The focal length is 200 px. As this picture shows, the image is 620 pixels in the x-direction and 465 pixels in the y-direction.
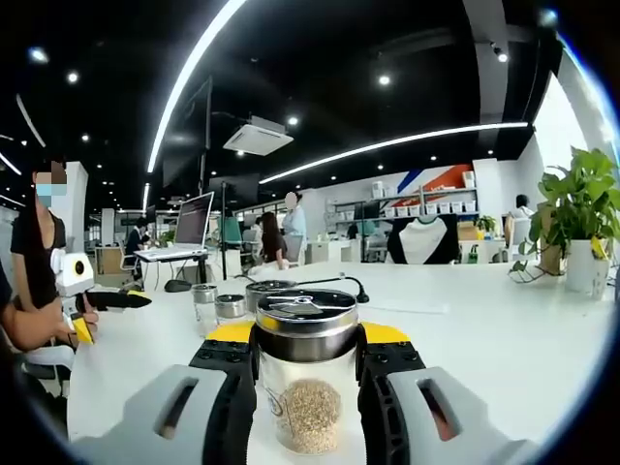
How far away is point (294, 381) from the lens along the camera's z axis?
0.081 metres

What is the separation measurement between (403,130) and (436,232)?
11.300ft

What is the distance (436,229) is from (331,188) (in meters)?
5.323

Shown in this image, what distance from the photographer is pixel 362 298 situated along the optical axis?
1.476ft

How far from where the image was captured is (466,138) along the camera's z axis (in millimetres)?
3175

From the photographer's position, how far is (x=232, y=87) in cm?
221.2

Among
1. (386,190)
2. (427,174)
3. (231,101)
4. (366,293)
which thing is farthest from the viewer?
(386,190)

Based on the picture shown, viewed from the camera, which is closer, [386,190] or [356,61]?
[356,61]

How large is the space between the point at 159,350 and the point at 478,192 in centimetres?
515.5

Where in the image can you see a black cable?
(332, 280)

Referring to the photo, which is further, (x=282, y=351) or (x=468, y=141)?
(x=468, y=141)

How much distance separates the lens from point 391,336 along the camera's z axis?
8.5 cm

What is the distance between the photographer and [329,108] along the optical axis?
288.9 cm

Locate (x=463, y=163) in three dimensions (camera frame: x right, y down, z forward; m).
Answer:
(3.685, -1.644, 3.621)

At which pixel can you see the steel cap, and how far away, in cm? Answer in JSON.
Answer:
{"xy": [306, 321], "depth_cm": 8.2}

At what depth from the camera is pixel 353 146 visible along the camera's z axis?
4.249m

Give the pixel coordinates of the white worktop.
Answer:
(484, 329)

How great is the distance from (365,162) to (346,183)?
0.943m

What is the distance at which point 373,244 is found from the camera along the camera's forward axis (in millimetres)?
4516

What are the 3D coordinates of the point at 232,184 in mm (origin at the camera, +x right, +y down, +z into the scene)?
(-781, -493, 1966)

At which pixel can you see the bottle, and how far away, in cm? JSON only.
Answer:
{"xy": [306, 388], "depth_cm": 7.9}
